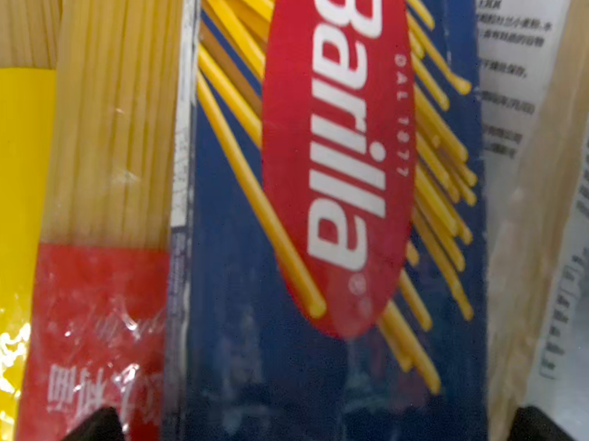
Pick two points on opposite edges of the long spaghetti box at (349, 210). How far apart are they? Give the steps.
Actual size ≈ 6.7 cm
Edge pixels: (174, 210), (483, 210)
Size in pixels = 483 − 174 = 309 px
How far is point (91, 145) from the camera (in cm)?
11.6
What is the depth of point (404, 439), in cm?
7.5
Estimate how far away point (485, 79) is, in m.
0.12
